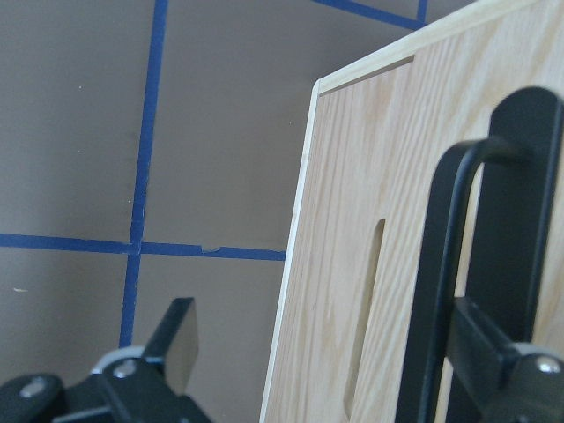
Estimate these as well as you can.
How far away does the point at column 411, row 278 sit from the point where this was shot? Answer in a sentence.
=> I'd say 0.201m.
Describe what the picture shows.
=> A gripper is at a black handle on a light wooden panel, with a grey surface marked by crossing blue lines behind it.
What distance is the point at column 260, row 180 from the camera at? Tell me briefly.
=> Close to 0.365m.
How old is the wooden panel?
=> Can't tell from the photo.
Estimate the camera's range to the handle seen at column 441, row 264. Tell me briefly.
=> 0.137m.
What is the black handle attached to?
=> The black handle is on the light wooden panel.
